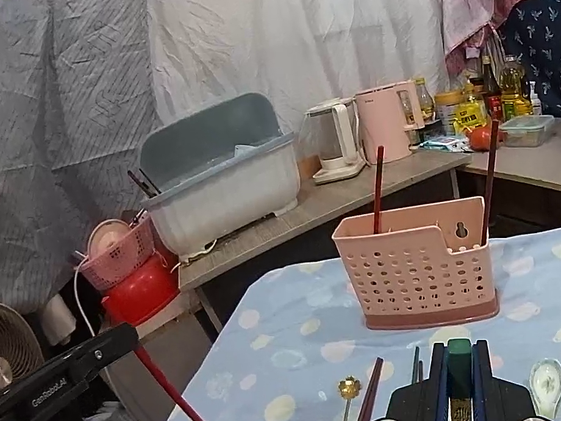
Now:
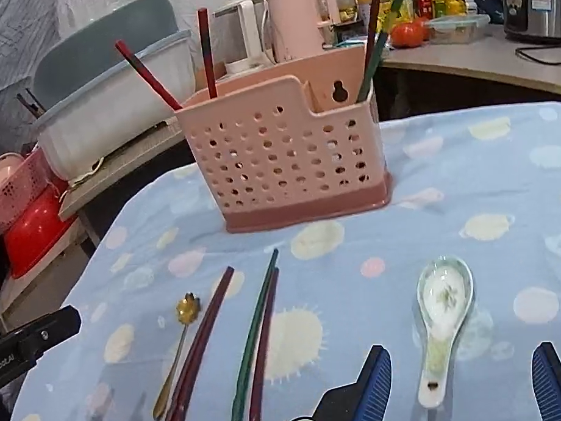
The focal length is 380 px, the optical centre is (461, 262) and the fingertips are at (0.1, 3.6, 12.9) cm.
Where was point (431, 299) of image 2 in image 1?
[538, 385]
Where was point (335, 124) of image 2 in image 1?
[464, 259]
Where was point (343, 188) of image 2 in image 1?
[466, 303]
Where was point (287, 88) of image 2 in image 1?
[432, 234]
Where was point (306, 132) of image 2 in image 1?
[443, 264]
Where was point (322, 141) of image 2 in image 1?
[454, 271]
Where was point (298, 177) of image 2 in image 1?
[433, 294]
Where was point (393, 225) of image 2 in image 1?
[505, 332]
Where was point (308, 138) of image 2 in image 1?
[444, 268]
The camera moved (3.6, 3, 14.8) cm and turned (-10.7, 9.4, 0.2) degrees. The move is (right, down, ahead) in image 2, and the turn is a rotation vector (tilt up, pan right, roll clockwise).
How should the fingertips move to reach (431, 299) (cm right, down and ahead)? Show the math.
Same point in image 1: (538, 385)
Lens distortion: too large to triangulate
Depth by eye ≈ 25.4 cm
Right of the camera = (x - centre x) · depth / focal length = (431 - 461) · 25.4 / 380 = -2.0 cm
Down from the camera = (y - centre y) · depth / focal length = (299 - 262) · 25.4 / 380 = 2.5 cm
Offset = (right, down, depth) - fingertips = (-2.0, 2.5, 25.4) - (0.1, 3.6, 12.9) = (-2.1, -1.1, 12.5) cm
Would the fingertips close on that exact spot? no
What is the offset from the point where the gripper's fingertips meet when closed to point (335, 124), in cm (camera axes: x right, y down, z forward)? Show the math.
Same point in image 1: (464, 259)
Lens distortion: too large to triangulate
Depth by eye ≈ 29.0 cm
Right of the camera ≈ -10.6 cm
Down from the camera ≈ -11.6 cm
Offset = (right, down, depth) - fingertips = (-10.6, -11.6, 29.0) - (0.1, 3.6, 12.9) = (-10.7, -15.2, 16.1) cm
Would the fingertips close on that exact spot? no
